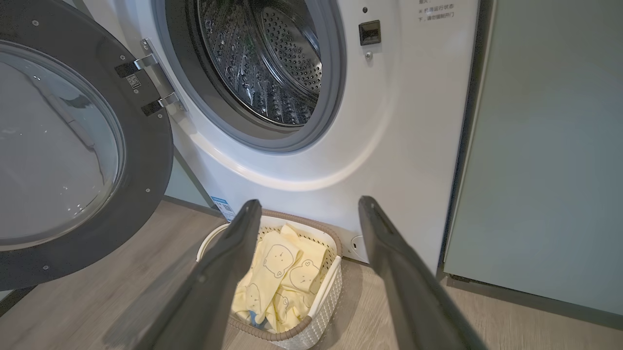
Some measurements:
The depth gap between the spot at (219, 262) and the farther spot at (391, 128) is 21.1 centimeters.
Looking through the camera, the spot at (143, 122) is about 42.6 centimeters away.
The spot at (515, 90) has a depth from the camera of 20.2 centimeters.
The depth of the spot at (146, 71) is 41.8 centimeters.
